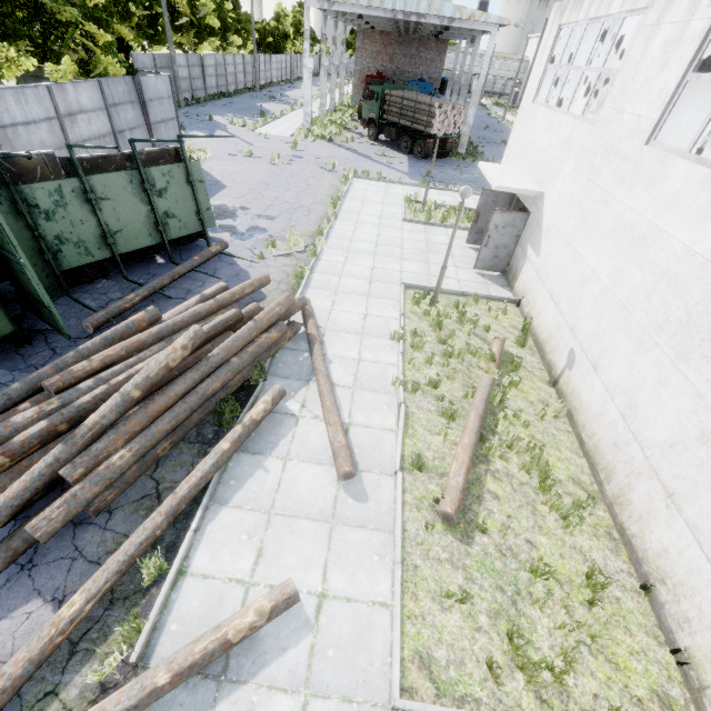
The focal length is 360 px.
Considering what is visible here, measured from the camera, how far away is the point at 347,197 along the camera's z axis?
18047mm

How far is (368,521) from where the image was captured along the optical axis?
5734 mm

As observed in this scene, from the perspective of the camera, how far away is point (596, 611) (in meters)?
5.00

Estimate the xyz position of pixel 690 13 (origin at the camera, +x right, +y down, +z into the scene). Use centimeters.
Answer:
(581, -592, 616)

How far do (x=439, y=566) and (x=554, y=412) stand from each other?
4450 millimetres

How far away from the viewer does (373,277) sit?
11953 mm

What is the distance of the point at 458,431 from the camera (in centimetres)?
732

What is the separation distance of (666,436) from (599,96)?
47.4ft

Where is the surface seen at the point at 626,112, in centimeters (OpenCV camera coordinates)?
(571, -512, 750)

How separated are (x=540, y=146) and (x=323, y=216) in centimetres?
853

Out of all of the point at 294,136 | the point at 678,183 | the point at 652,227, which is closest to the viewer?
the point at 678,183

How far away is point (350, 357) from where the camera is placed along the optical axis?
8734 millimetres

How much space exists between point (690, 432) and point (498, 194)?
11087 millimetres

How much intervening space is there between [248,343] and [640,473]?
7665 millimetres

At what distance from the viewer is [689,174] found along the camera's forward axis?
569 cm

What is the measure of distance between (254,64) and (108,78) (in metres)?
39.5

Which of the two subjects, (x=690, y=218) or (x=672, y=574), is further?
(x=690, y=218)

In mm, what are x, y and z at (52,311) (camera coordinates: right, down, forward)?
(-6054, -878, 7109)

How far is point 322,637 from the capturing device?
4555mm

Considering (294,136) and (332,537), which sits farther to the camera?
(294,136)

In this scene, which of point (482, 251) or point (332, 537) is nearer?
point (332, 537)

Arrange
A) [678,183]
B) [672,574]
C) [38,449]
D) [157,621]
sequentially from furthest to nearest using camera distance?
[678,183] > [38,449] > [672,574] > [157,621]

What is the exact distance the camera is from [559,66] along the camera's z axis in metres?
11.2
